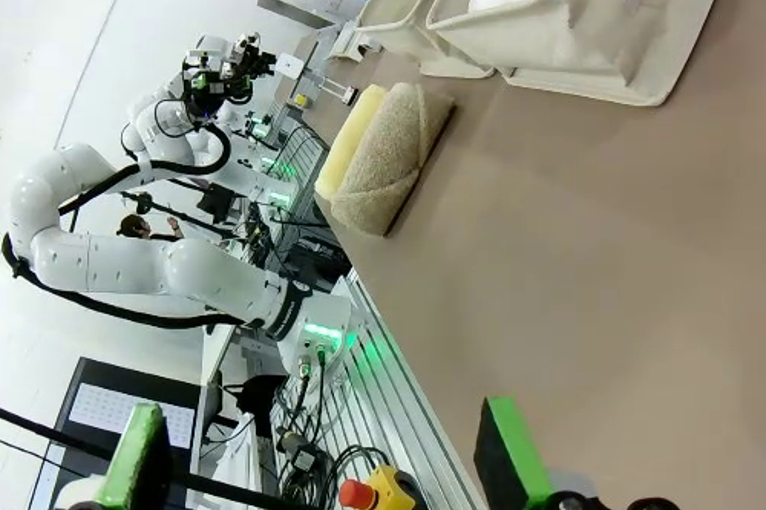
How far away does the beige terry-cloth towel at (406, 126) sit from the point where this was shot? around 27.4 inches
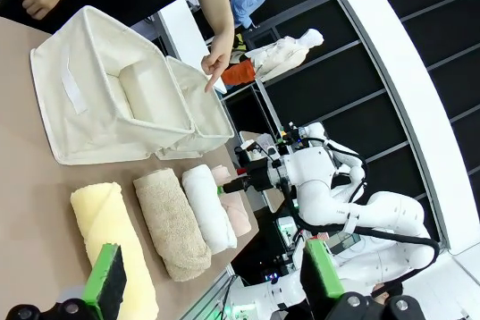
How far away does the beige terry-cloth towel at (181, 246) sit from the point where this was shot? around 22.0 inches
